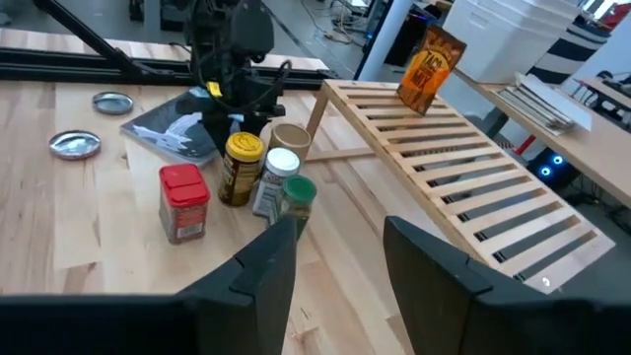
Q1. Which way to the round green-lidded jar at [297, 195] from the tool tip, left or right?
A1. That's left.

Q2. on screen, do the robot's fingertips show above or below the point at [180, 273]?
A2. In the picture, the robot's fingertips are above the point at [180, 273].

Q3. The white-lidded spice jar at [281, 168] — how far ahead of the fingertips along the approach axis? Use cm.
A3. Still 29.5 cm.

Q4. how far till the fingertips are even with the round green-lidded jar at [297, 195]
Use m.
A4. The round green-lidded jar at [297, 195]: 0.261 m.

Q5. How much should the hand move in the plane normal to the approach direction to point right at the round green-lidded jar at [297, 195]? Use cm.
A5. Aligning the claw with the round green-lidded jar at [297, 195] in the end effector's frame takes 3.2 cm to the left and 10.2 cm down.

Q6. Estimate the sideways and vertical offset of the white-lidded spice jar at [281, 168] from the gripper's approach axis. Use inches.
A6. Shift 2.1 in to the left and 3.1 in down.

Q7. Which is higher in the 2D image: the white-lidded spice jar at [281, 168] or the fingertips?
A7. In the 2D image, the white-lidded spice jar at [281, 168] appears higher than the fingertips.

